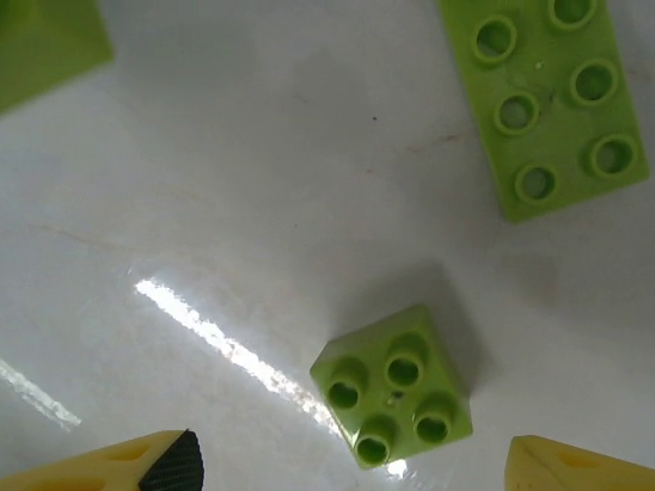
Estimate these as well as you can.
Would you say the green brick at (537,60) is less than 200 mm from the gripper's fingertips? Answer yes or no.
Yes
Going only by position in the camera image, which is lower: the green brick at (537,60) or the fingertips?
The fingertips
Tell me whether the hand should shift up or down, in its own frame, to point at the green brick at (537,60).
Up
